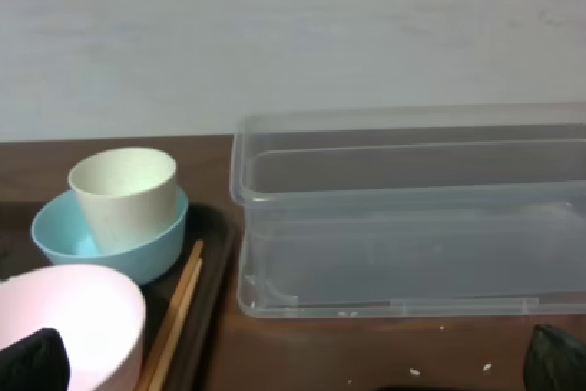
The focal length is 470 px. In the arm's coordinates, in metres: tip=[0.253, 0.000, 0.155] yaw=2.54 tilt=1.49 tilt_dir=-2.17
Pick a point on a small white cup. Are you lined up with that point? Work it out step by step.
Small white cup: at (123, 179)
Spot straight below the gripper: below the picture
Offset right in the picture ~ -0.135 m
Offset up in the picture ~ 0.264 m
Picture right, in the arm's axes = (cos(yaw), sin(yaw)) = (cos(2.54), sin(2.54)) = (-0.824, 0.566)
Picture up, in the arm's axes = (-sin(yaw), cos(yaw)) = (-0.566, -0.824)
Move = offset right * picture right + offset up * picture up = -0.135 * (-0.824, 0.566) + 0.264 * (-0.566, -0.824) = (-0.038, -0.294) m
Target = tip + move = (0.253, 0.000) + (-0.038, -0.294) = (0.215, -0.294) m
Length of the move = sqrt((-0.038)**2 + (-0.294)**2) = 0.296 m
Lined up (within 0.02 m)? 0.296 >= 0.02, so no
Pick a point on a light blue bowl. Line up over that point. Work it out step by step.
Light blue bowl: at (59, 231)
Spot straight below the gripper: below the picture
Offset right in the picture ~ -0.187 m
Offset up in the picture ~ 0.241 m
Picture right, in the arm's axes = (cos(yaw), sin(yaw)) = (cos(2.54), sin(2.54)) = (-0.824, 0.566)
Picture up, in the arm's axes = (-sin(yaw), cos(yaw)) = (-0.566, -0.824)
Move = offset right * picture right + offset up * picture up = -0.187 * (-0.824, 0.566) + 0.241 * (-0.566, -0.824) = (0.018, -0.304) m
Target = tip + move = (0.253, 0.000) + (0.018, -0.304) = (0.271, -0.304) m
Length of the move = sqrt(0.018**2 + (-0.304)**2) = 0.305 m
Lined up before the move (within 0.02 m)? 0.305 >= 0.02, so no
